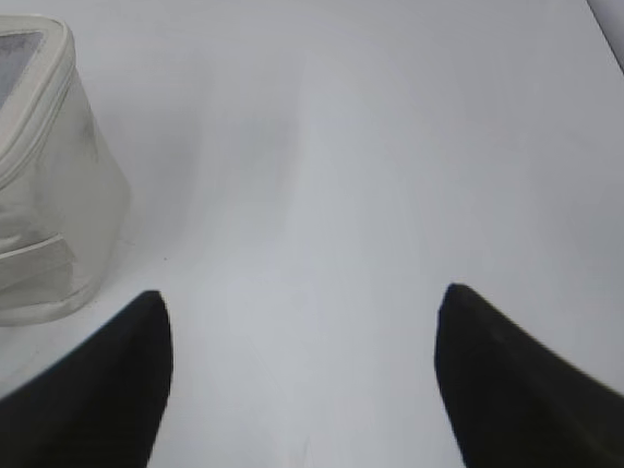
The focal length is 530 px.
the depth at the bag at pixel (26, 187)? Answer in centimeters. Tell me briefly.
The bag at pixel (26, 187) sits 27.4 cm from the camera.
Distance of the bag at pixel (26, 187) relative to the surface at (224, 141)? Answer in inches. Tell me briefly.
Straight-line distance, the surface at (224, 141) to the bag at pixel (26, 187): 8.2 in.
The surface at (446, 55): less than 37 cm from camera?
No.
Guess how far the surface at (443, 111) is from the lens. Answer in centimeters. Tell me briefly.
Seen from the camera, the surface at (443, 111) lies at a depth of 48.7 cm.
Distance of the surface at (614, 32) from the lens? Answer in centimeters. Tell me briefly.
The surface at (614, 32) has a depth from the camera of 56.6 cm.
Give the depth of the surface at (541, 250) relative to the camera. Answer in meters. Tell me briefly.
Seen from the camera, the surface at (541, 250) lies at a depth of 0.405 m.
